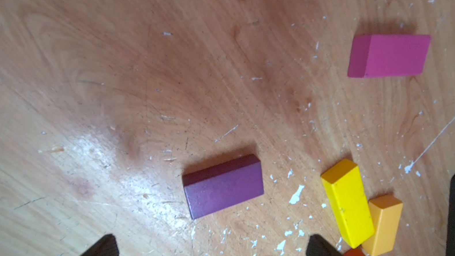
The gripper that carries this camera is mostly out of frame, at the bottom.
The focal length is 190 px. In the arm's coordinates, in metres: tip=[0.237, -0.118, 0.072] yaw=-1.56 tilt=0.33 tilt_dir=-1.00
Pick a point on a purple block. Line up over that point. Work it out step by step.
Purple block: at (224, 186)
Where the gripper would land: (193, 193)
Gap right in the image ≈ 0.022 m
Gap up in the image ≈ 0.001 m
Image right, in the arm's axes = (cos(yaw), sin(yaw)) = (cos(-1.56), sin(-1.56)) = (0.011, -1.000)
Image up, in the arm's axes = (-sin(yaw), cos(yaw)) = (1.000, 0.011)
Move = gap right × image right + gap up × image up = 0.022 × (0.011, -1.000) + 0.001 × (1.000, 0.011) = (0.001, -0.022) m
New position = tip + move = (0.237, -0.118) + (0.001, -0.022) = (0.238, -0.140) m
Length of the move = √(0.001² + (-0.022)²) = 0.022 m
Lined up before the move (within 0.02 m)? 0.022 ≥ 0.02, so no
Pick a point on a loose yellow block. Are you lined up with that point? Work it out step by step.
Loose yellow block: at (347, 202)
Where the gripper would land: (193, 193)
Gap right in the image ≈ 0.142 m
Gap up in the image ≈ -0.034 m
Image right, in the arm's axes = (cos(yaw), sin(yaw)) = (cos(-1.56), sin(-1.56)) = (0.011, -1.000)
Image up, in the arm's axes = (-sin(yaw), cos(yaw)) = (1.000, 0.011)
Move = gap right × image right + gap up × image up = 0.142 × (0.011, -1.000) + (-0.034) × (1.000, 0.011) = (-0.032, -0.142) m
New position = tip + move = (0.237, -0.118) + (-0.032, -0.142) = (0.205, -0.260) m
Length of the move = √((-0.032)² + (-0.142)²) = 0.146 m
Lined up (within 0.02 m)? 0.146 ≥ 0.02, so no
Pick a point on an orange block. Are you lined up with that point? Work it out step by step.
Orange block: at (383, 226)
Where the gripper would land: (193, 193)
Gap right in the image ≈ 0.197 m
Gap up in the image ≈ -0.071 m
Image right, in the arm's axes = (cos(yaw), sin(yaw)) = (cos(-1.56), sin(-1.56)) = (0.011, -1.000)
Image up, in the arm's axes = (-sin(yaw), cos(yaw)) = (1.000, 0.011)
Move = gap right × image right + gap up × image up = 0.197 × (0.011, -1.000) + (-0.071) × (1.000, 0.011) = (-0.069, -0.198) m
New position = tip + move = (0.237, -0.118) + (-0.069, -0.198) = (0.168, -0.316) m
Length of the move = √((-0.069)² + (-0.198)²) = 0.210 m
Lined up (within 0.02 m)? 0.210 ≥ 0.02, so no
